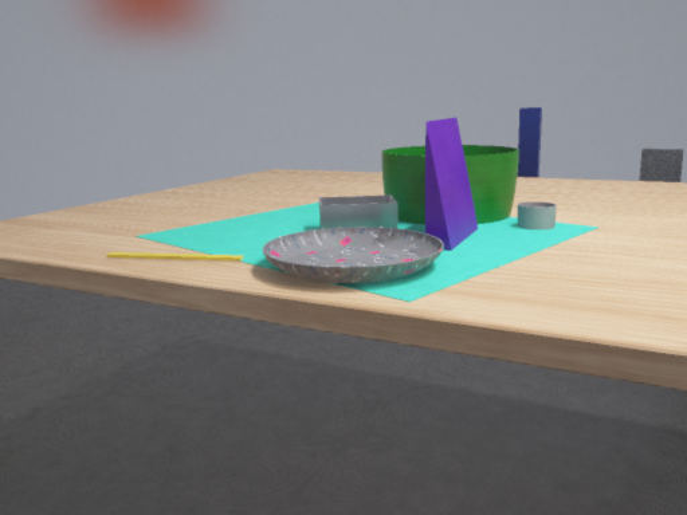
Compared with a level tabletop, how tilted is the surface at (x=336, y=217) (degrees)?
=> 90
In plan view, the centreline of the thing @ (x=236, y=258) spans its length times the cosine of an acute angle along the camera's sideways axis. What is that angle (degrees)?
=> 12
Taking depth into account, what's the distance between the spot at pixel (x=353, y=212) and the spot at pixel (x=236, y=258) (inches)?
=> 7.2
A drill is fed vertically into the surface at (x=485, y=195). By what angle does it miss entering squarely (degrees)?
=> 84
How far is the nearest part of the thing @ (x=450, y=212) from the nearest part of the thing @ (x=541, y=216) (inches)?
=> 2.2
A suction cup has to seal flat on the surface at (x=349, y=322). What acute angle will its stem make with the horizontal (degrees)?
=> 0
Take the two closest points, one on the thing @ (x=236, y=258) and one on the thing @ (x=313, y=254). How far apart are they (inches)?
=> 1.5
